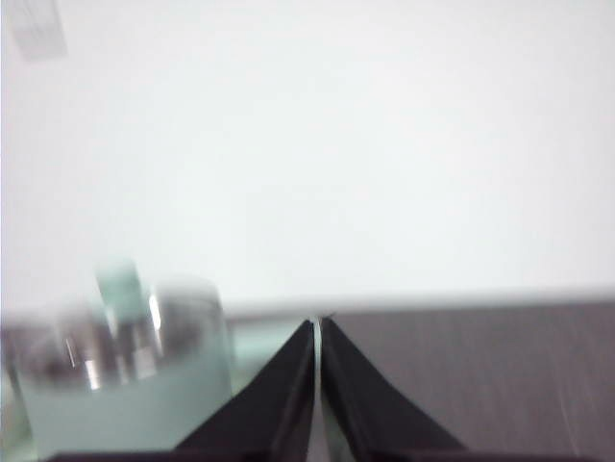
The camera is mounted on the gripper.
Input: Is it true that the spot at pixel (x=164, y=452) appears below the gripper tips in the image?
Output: yes
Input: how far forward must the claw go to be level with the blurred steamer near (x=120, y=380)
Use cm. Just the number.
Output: 13.4
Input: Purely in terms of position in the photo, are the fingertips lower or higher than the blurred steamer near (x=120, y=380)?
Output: higher
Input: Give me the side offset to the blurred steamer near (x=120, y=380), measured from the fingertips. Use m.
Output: 0.132 to the left
